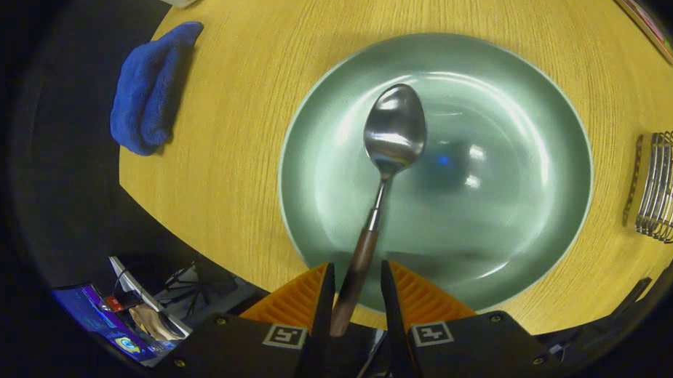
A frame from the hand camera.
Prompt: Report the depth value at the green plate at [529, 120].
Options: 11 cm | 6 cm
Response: 11 cm

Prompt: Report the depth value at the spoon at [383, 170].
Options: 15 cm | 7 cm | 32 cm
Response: 15 cm

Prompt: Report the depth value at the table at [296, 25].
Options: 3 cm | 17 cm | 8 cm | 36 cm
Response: 17 cm

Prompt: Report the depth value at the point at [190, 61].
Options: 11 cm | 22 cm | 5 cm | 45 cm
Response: 22 cm

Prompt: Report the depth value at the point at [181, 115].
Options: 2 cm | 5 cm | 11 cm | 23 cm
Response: 23 cm

